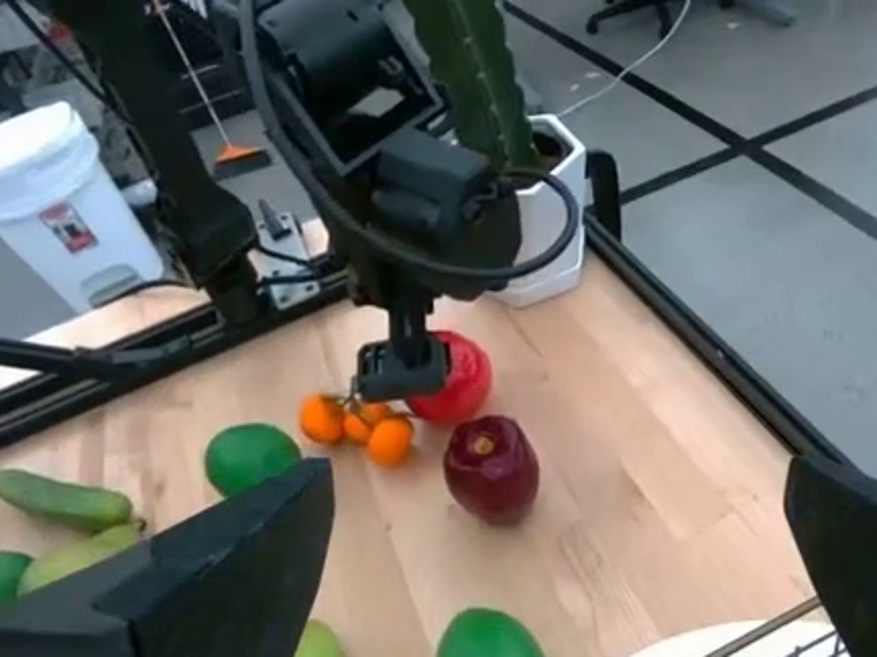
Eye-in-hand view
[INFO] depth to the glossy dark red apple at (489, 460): 45.4 cm
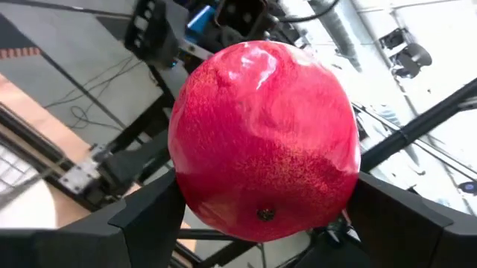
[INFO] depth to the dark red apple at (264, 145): 7.3 cm
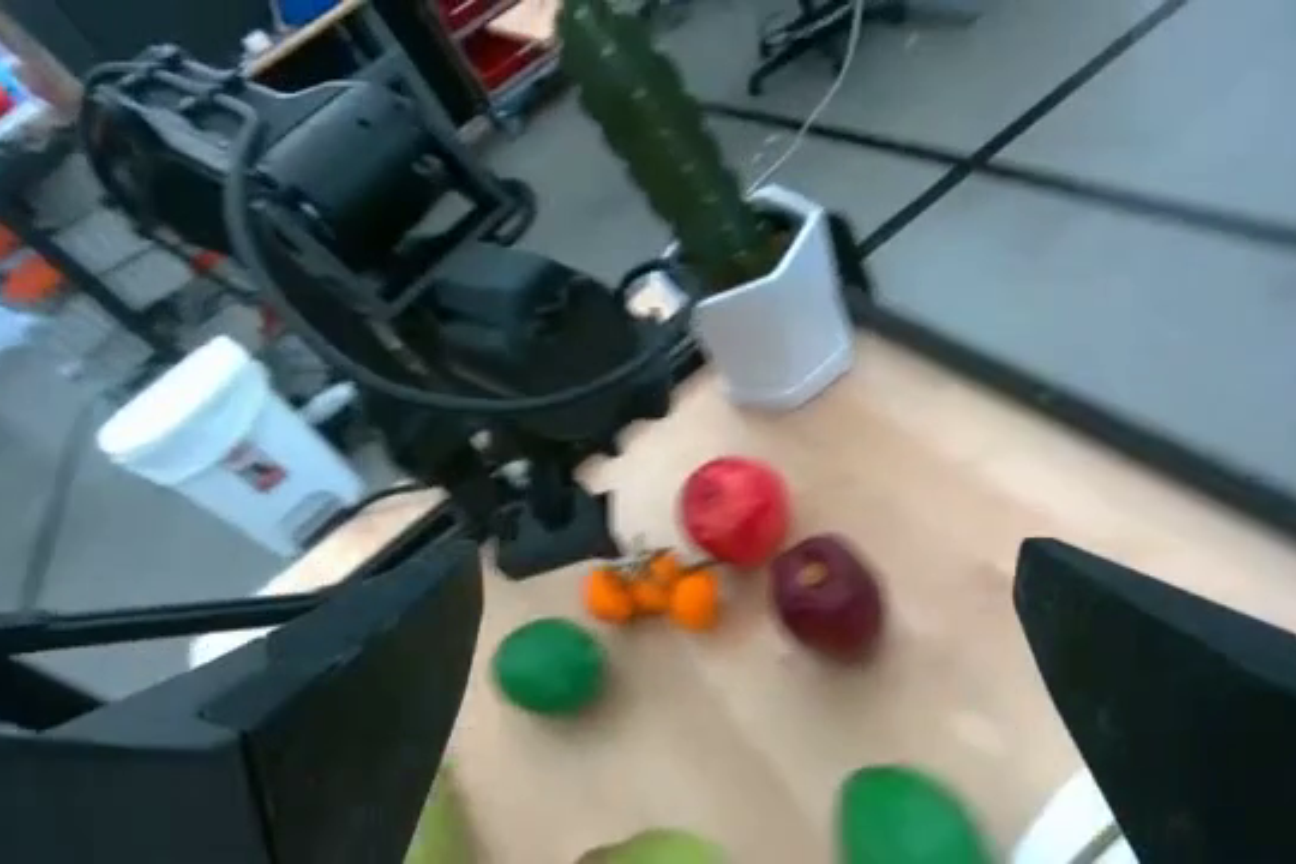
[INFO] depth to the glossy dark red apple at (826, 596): 44.5 cm
